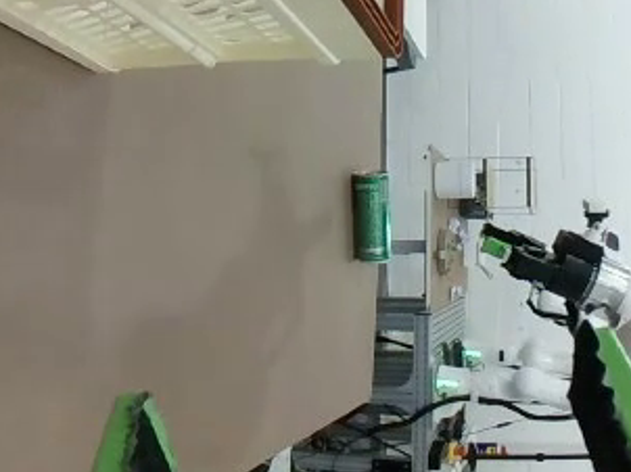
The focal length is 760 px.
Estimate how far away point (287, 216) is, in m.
0.823
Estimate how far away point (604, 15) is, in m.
4.223
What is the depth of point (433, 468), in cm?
263.6
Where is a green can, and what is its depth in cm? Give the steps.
Pixel: (368, 186)
Edges: (370, 172), (373, 261)
Apparent size = sqrt((373 - 370)^2 + (261 - 172)^2) = 89 px
Actual size ≈ 13.6 cm
Depth = focal length * actual size / apparent size = 760 * 13.6 / 89 = 116.1 cm
